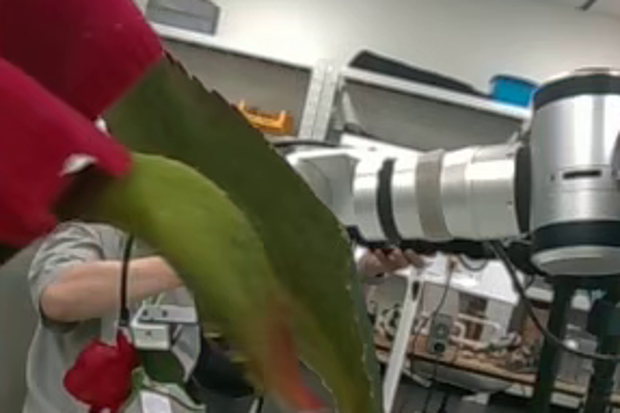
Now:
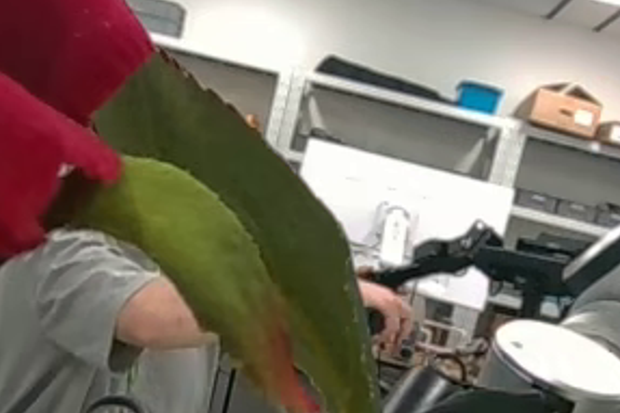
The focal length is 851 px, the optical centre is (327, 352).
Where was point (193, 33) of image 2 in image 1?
[227, 30]
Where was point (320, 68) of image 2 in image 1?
[354, 62]
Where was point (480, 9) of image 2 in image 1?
[514, 1]
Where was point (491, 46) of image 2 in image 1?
[525, 38]
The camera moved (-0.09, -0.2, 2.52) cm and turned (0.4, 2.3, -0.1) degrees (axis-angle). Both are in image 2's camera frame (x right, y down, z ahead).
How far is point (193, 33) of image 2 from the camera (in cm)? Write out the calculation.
Same point in image 1: (227, 30)
Lens distortion: small
Corrected for the turn = (227, 30) rotated by (-0.4, -2.3, 0.1) degrees = (193, 35)
Parallax in y = 35 - 33 = 2 px, too small to triangulate
Depth ≈ 555.0 cm
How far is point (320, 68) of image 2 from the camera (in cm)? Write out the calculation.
Same point in image 1: (354, 62)
Lens distortion: small
Corrected for the turn = (354, 62) rotated by (-0.4, -2.3, 0.1) degrees = (320, 69)
Parallax in y = 69 - 68 = 1 px, too small to triangulate
Depth ≈ 527.3 cm
